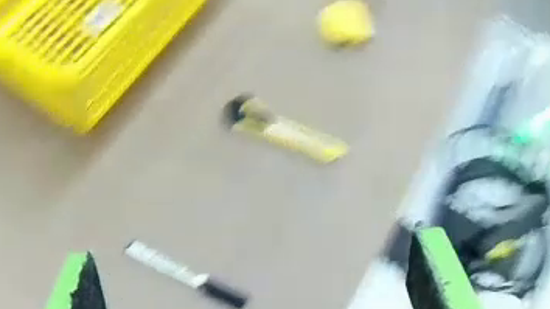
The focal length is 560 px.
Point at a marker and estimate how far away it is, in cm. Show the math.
Pixel: (187, 275)
Opposite edges: (126, 245), (246, 305)
Size in pixels = √((246 - 126)² + (305 - 245)²) = 134 px
True size ≈ 14.0 cm
Distance = focal length · true size / size in pixels = 560 · 14.0 / 134 = 58.5 cm
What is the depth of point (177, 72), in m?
0.687
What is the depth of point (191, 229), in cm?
59.1
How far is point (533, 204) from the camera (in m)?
0.738
